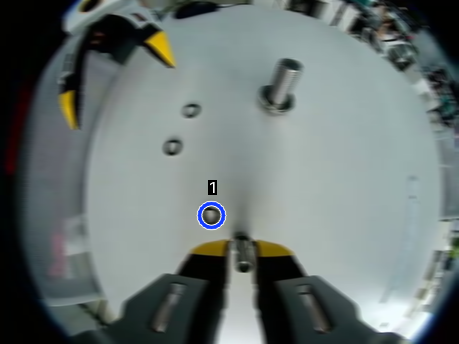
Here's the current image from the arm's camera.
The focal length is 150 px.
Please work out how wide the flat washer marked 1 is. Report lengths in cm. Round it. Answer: 2 centimetres, roughly.
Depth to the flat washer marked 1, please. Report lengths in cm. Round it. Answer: 14 centimetres or so.
